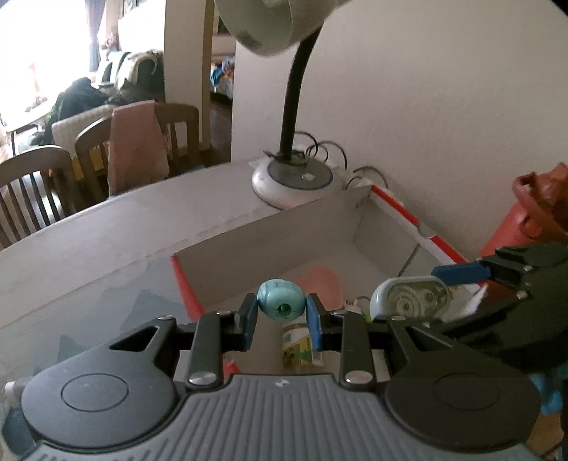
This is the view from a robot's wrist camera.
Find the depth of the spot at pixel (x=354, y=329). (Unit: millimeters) 87 mm from the camera.
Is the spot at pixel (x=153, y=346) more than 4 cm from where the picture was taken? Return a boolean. True
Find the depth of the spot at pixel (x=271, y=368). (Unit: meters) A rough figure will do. The spot at pixel (x=271, y=368) sits about 0.25 m away.
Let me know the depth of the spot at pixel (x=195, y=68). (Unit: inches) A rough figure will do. Maybe 60 in.
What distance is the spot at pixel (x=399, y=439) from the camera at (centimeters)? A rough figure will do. Its depth is about 4 cm.
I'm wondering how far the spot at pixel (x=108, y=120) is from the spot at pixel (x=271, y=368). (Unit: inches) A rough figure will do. roughly 32 in
